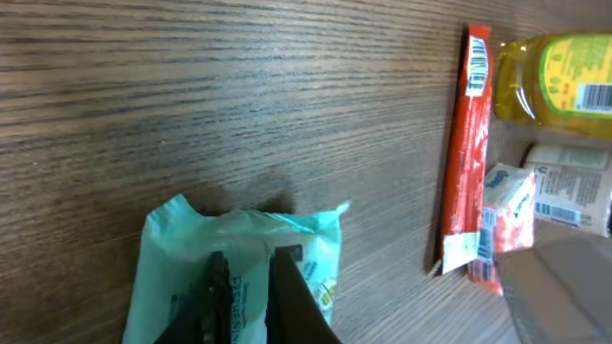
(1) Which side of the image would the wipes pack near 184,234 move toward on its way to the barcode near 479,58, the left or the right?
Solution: right
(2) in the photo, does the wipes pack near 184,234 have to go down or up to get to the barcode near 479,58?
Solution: up
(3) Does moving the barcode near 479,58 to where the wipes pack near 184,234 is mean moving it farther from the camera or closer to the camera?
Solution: closer
